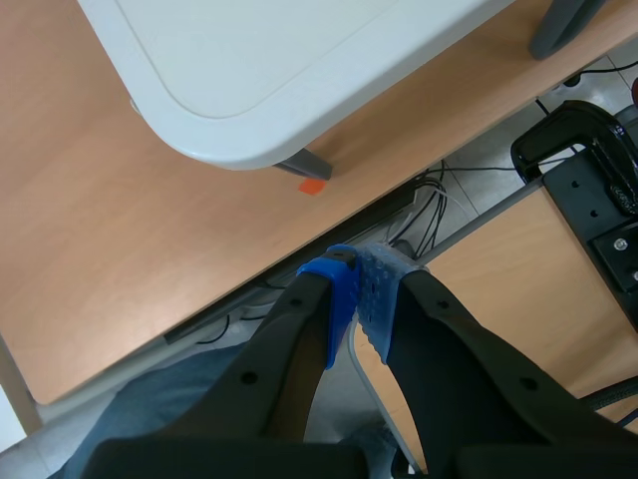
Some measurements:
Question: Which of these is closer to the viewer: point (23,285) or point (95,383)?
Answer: point (23,285)

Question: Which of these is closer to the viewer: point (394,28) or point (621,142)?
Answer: point (394,28)

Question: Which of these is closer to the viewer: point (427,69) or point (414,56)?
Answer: point (414,56)

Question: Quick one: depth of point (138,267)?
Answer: 47.9cm

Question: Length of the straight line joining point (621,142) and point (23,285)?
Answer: 68.9cm

